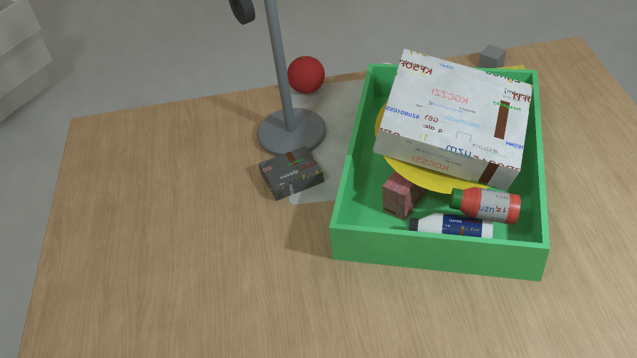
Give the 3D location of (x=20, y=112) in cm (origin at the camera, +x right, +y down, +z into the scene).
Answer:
(-111.0, -24.7, 229.3)

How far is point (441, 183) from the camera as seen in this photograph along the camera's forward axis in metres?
0.932

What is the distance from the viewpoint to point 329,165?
1076 mm

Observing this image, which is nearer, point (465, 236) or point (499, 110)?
point (465, 236)

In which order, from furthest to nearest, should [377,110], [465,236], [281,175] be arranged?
[377,110] → [281,175] → [465,236]

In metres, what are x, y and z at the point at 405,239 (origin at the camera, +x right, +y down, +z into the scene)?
(0.122, 0.084, 0.865)

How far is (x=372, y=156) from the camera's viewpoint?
1.078 meters

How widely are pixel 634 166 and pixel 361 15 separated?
5.576 ft

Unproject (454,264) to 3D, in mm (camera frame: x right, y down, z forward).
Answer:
(195, 123, 884)

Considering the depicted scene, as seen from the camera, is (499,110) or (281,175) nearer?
(499,110)

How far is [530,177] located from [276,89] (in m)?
0.521

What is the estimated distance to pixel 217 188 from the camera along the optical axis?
3.488 ft

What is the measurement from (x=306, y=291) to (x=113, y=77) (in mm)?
1782

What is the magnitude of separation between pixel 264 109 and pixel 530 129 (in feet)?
1.618

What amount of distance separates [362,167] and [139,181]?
1.299 ft

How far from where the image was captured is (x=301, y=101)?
3.962ft

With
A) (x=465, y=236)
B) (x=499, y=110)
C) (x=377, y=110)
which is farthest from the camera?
(x=377, y=110)

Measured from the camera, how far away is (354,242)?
2.932 feet

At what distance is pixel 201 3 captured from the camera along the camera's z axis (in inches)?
107.63

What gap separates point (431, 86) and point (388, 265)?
0.924 feet

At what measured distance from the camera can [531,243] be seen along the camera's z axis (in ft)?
2.718

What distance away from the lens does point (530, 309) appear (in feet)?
2.771
